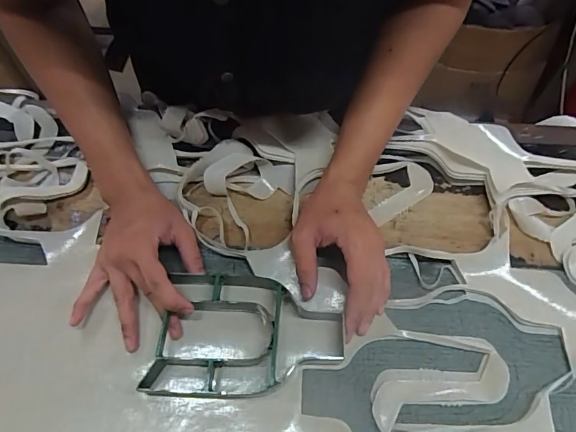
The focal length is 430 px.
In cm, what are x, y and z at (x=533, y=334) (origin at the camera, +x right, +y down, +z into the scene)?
(24.6, 11.9, 42.9)

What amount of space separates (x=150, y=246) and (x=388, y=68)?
0.970ft

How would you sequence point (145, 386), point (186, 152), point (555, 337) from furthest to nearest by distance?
point (186, 152) → point (555, 337) → point (145, 386)

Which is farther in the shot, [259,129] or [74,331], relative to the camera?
[259,129]

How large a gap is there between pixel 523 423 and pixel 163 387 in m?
0.327

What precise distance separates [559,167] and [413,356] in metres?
0.296

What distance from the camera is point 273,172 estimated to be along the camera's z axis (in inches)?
20.14

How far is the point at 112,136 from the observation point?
0.456m

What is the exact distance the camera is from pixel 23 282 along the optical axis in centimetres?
44.4

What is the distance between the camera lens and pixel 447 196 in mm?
506

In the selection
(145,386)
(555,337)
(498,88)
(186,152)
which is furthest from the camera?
(498,88)

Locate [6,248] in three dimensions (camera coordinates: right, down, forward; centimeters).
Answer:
(-30.9, 3.6, 47.0)

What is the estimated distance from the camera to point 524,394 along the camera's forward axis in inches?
15.72

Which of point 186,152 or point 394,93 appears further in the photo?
point 186,152

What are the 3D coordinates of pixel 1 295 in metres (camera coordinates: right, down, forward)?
(-0.296, 0.082, 0.444)

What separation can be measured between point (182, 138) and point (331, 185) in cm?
18.4

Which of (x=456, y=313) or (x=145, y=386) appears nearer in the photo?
(x=145, y=386)

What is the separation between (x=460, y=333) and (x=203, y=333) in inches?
10.08

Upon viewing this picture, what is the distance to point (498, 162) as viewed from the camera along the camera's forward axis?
0.490 meters

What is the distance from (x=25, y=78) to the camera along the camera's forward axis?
59.34 inches

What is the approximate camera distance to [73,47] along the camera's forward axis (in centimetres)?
44.7

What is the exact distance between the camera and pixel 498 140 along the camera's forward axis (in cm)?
49.6

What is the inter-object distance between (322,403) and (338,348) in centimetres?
5.4
